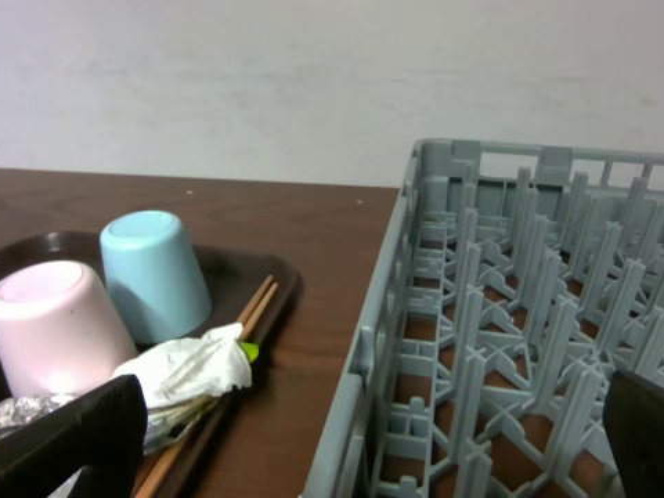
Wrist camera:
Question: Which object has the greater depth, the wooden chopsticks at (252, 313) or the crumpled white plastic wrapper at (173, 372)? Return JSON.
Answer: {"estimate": "wooden chopsticks"}

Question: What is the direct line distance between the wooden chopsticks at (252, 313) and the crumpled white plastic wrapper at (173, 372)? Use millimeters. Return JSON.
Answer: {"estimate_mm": 101}

